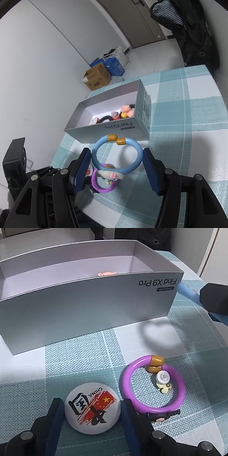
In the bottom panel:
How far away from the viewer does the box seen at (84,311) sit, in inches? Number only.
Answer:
5.6
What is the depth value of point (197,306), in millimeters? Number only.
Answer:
227
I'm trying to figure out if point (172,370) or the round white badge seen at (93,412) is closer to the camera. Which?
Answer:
round white badge seen at (93,412)
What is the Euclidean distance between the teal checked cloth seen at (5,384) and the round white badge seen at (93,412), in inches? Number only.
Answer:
3.3
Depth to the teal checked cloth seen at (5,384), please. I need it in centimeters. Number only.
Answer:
12.2
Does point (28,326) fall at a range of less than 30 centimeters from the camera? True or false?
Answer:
True
